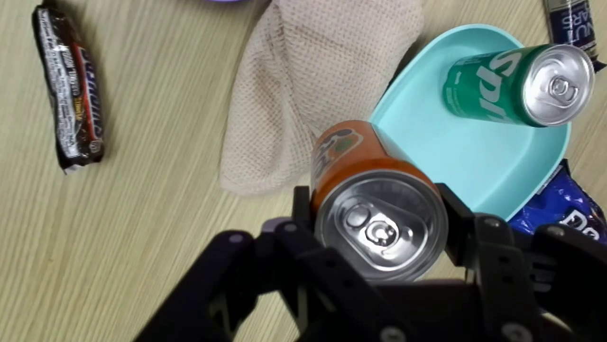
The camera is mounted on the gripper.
Input: In this image, is pixel [456, 184] over 90 cm away from the camera? Answer yes or no.
Output: no
Input: Does pixel [574, 73] lie farther from the camera than pixel [272, 299]? Answer yes or no.
Output: no
Input: Compute the depth of pixel [225, 267] in camera coordinates.
Output: 9.9 cm
Input: If you measured straight from pixel [557, 216] to pixel [574, 73] with a ruler, what would you get?
Output: 17.9 cm
